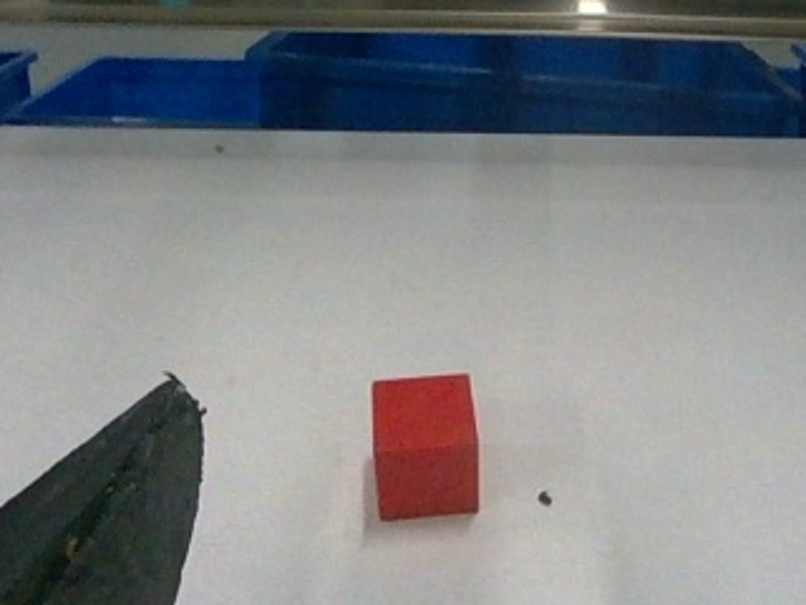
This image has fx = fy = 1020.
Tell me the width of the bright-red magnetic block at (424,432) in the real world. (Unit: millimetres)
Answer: approx. 34 mm
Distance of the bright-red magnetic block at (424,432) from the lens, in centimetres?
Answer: approx. 34.2 cm
